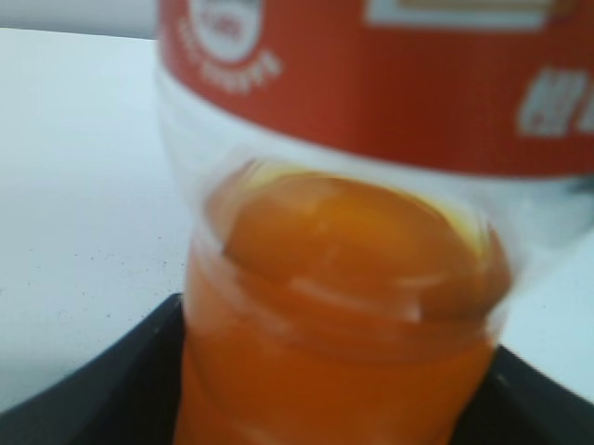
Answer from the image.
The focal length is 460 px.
Taking depth into account, point 21,220 and point 26,241 are 1.6 centimetres apart.
The range from the camera to point 26,241 is 19.1 centimetres.
Point 88,319 sits 16.2 centimetres from the camera.
Depth-wise, of point 48,351 and point 126,268, the nearer is point 48,351.
From where the picture was taken, point 21,220 is about 20.2 centimetres away.
From where the picture was taken, point 61,319 is about 16.1 centimetres away.
